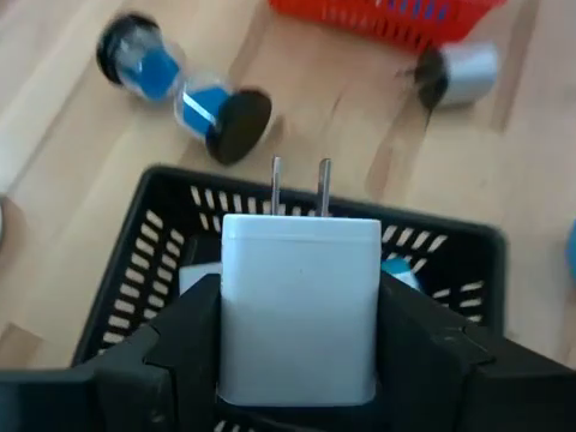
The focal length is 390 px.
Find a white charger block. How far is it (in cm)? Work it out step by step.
Pixel: (300, 262)
Endpoints: (297, 406), (302, 217)
Size in the image = sqrt((302 - 297)^2 + (406 - 217)^2) = 189 px
True size ≈ 4.3 cm
Distance = focal length * true size / size in the image = 390 * 4.3 / 189 = 8.9 cm
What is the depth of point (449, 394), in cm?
6.5
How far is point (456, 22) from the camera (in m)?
0.210
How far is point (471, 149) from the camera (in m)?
0.225
